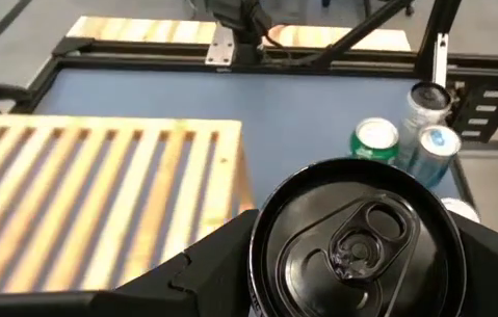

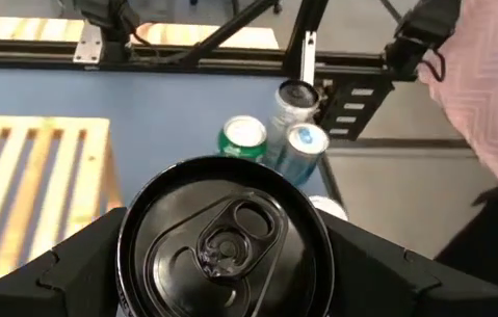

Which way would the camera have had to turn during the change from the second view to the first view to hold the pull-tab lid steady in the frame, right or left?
right
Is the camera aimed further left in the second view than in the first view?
no
